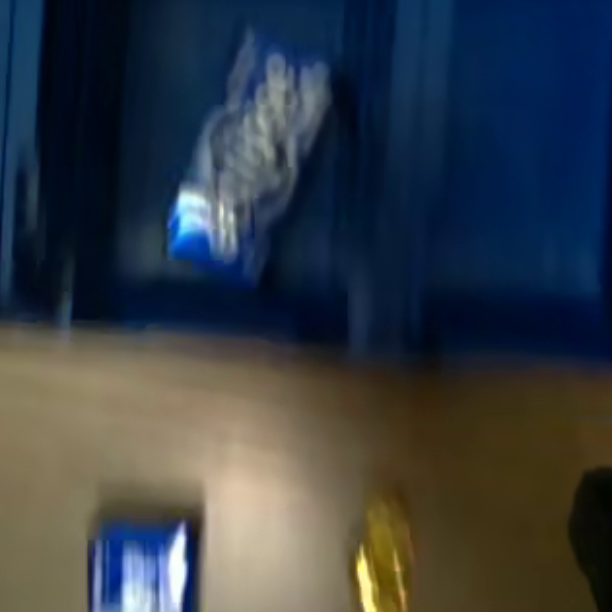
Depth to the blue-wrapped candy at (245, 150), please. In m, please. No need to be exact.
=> Estimated at 0.21 metres.
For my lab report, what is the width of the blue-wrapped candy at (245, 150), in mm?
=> That'd be about 36 millimetres.
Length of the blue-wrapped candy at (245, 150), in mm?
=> That's around 75 millimetres.
